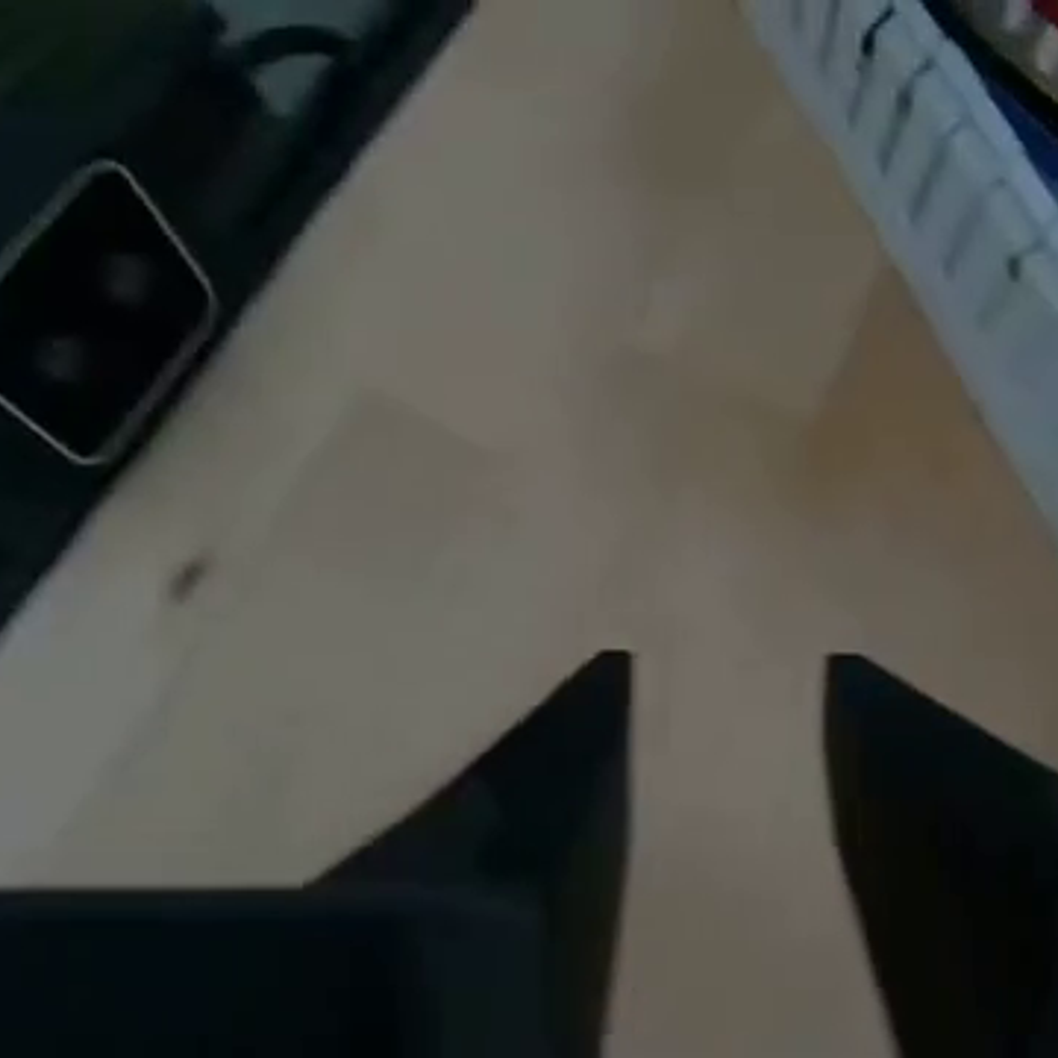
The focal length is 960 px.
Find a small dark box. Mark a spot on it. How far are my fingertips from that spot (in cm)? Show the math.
Where the fingertips would meet: at (732, 692), depth ~ 10.9 cm
Small dark box: at (77, 310), depth ~ 16.0 cm
Ahead = object depth - fingertip depth = 16.0 - 10.9 = 5.1 cm
Right of the fingertips ~ -10.5 cm
Down from the fingertips ~ -5.5 cm
Straight-line distance = sqrt(ahead**2 + right**2 + down**2) = sqrt(5.1**2 + (-10.5)**2 + (-5.5)**2) = 12.9 cm
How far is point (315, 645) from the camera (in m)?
0.18
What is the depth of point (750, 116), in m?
0.23
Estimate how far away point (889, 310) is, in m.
0.21
